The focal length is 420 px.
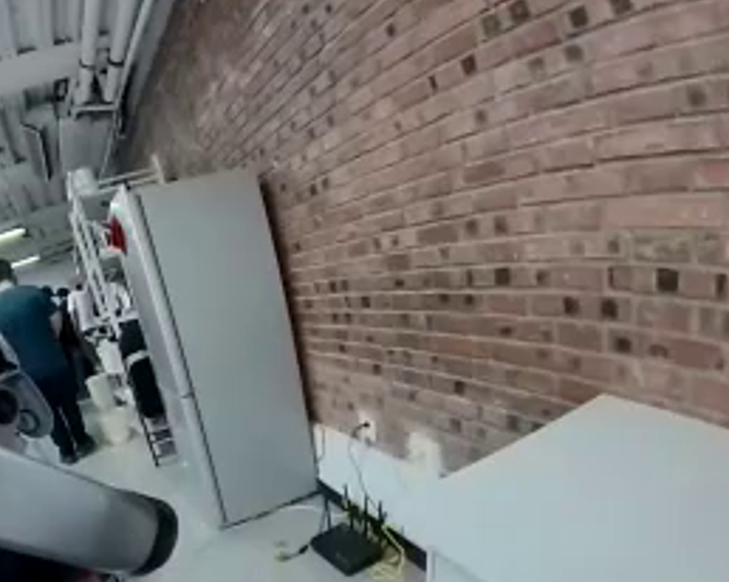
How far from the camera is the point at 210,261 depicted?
5.528ft

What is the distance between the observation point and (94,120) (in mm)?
3054

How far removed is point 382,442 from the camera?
1622 millimetres

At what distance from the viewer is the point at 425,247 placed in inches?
52.01

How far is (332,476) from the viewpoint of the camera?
1.885 metres

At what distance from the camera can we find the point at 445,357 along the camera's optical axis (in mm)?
1324

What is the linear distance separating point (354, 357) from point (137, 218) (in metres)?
0.972

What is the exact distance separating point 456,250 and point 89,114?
3.066m

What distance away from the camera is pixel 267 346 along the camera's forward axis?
1817mm

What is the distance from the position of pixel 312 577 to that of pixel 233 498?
0.541 metres

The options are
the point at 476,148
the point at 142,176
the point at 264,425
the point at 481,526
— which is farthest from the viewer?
the point at 142,176

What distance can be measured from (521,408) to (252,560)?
1141 millimetres

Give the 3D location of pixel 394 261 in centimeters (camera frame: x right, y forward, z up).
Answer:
(8.9, 143.2, 8.9)

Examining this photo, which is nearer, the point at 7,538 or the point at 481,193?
the point at 7,538

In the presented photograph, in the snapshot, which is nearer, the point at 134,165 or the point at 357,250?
the point at 357,250

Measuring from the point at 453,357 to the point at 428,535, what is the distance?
0.804 m

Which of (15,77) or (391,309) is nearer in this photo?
(391,309)

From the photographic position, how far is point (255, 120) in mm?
1870

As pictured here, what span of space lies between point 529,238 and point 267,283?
109.2cm

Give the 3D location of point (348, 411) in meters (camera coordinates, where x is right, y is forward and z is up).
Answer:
(-0.046, 1.776, -0.478)

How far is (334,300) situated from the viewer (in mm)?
1728

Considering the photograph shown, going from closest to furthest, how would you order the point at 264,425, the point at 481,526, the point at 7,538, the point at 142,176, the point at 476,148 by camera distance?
1. the point at 7,538
2. the point at 481,526
3. the point at 476,148
4. the point at 264,425
5. the point at 142,176

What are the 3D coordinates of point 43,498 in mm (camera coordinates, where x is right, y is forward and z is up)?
(-84, 83, -53)
